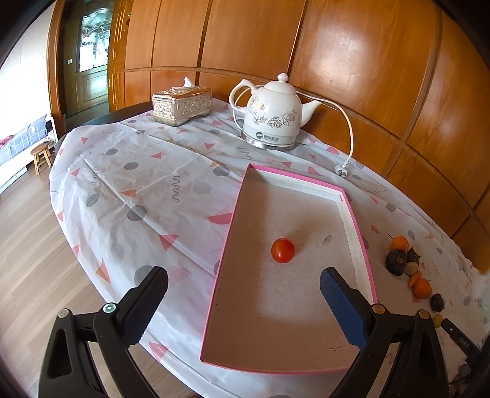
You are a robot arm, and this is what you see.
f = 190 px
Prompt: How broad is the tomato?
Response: 1.2 inches

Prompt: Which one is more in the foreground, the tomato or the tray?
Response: The tomato

